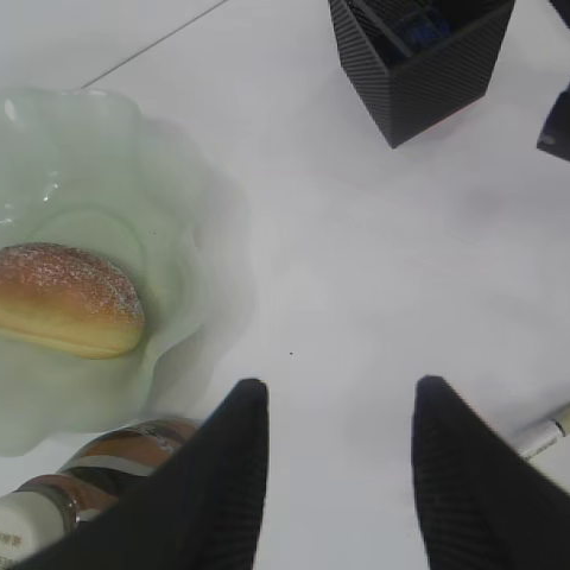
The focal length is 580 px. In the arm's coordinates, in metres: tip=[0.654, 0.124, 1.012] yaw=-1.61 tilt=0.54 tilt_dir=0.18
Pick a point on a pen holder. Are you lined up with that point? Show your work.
Pen holder: at (418, 58)
Going straight down, the gripper lands at: (383, 381)
Gap right in the image ≈ 0.021 m
Gap up in the image ≈ 0.155 m
Image right, in the arm's axes = (cos(yaw), sin(yaw)) = (cos(-1.61), sin(-1.61)) = (-0.039, -0.999)
Image up, in the arm's axes = (-sin(yaw), cos(yaw)) = (0.999, -0.039)
Move = gap right * image right + gap up * image up = 0.021 * (-0.039, -0.999) + 0.155 * (0.999, -0.039) = (0.154, -0.027) m
Goal = tip + move = (0.654, 0.124) + (0.154, -0.027) = (0.808, 0.097) m
Distance to move = sqrt(0.154^2 + (-0.027)^2) = 0.156 m
Lined up (within 0.02 m)? 0.156 >= 0.02, so no
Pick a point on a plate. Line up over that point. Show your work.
Plate: at (70, 169)
Going straight down, the gripper lands at: (383, 381)
Gap right in the image ≈ -0.208 m
Gap up in the image ≈ 0.137 m
Image right, in the arm's axes = (cos(yaw), sin(yaw)) = (cos(-1.61), sin(-1.61)) = (-0.039, -0.999)
Image up, in the arm's axes = (-sin(yaw), cos(yaw)) = (0.999, -0.039)
Move = gap right * image right + gap up * image up = -0.208 * (-0.039, -0.999) + 0.137 * (0.999, -0.039) = (0.145, 0.202) m
Goal = tip + move = (0.654, 0.124) + (0.145, 0.202) = (0.799, 0.326) m
Distance to move = sqrt(0.145^2 + 0.202^2) = 0.249 m
Lined up before moving (within 0.02 m)? 0.249 >= 0.02, so no
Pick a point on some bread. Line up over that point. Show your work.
Bread: at (51, 296)
Going straight down, the gripper lands at: (383, 381)
Gap right in the image ≈ -0.184 m
Gap up in the image ≈ 0.046 m
Image right, in the arm's axes = (cos(yaw), sin(yaw)) = (cos(-1.61), sin(-1.61)) = (-0.039, -0.999)
Image up, in the arm's axes = (-sin(yaw), cos(yaw)) = (0.999, -0.039)
Move = gap right * image right + gap up * image up = -0.184 * (-0.039, -0.999) + 0.046 * (0.999, -0.039) = (0.053, 0.182) m
Goal = tip + move = (0.654, 0.124) + (0.053, 0.182) = (0.707, 0.306) m
Distance to move = sqrt(0.053^2 + 0.182^2) = 0.190 m
Lined up before moving (within 0.02 m)? 0.190 >= 0.02, so no
